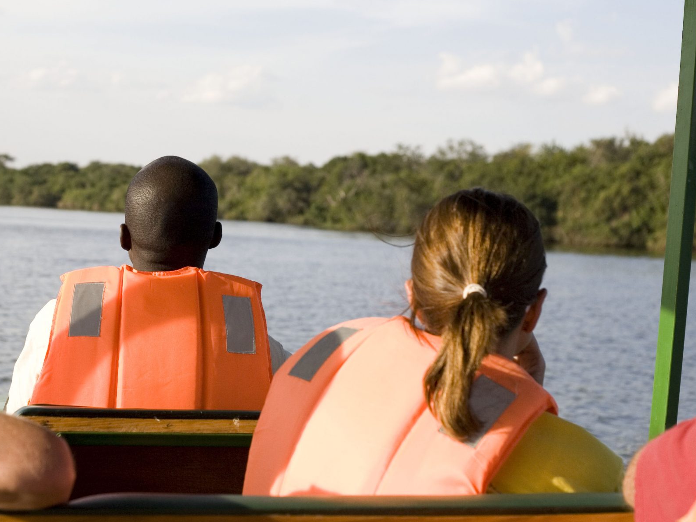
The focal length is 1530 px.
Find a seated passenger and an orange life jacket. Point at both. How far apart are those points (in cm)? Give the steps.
Seated passenger: at (433, 381), depth: about 215.2 cm
Orange life jacket: at (381, 418), depth: about 221.5 cm
Gap in the image plane: about 8.8 cm
Depth gap = 221.5 - 215.2 = 6.3 cm
Straight-line distance = sqrt(gap in the image plane^2 + depth gap^2) = sqrt(8.8^2 + 6.3^2) = 10.8 cm
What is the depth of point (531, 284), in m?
2.234
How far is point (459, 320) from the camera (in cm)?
218.1
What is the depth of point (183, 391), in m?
3.177
